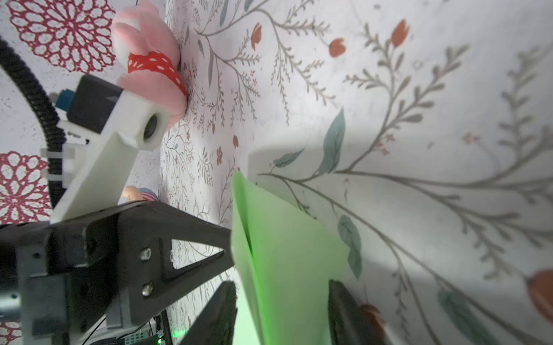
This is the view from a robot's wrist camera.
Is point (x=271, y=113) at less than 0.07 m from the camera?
No
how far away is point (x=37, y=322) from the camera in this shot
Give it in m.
Roughly 0.107 m from the viewpoint.
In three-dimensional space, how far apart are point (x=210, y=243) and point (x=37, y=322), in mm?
Looks like 83 mm.
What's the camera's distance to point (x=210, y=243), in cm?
I'd say 15.4 cm.
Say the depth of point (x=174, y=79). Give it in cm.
Approximately 28.9 cm.
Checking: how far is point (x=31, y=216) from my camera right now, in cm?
52.6 cm or so.
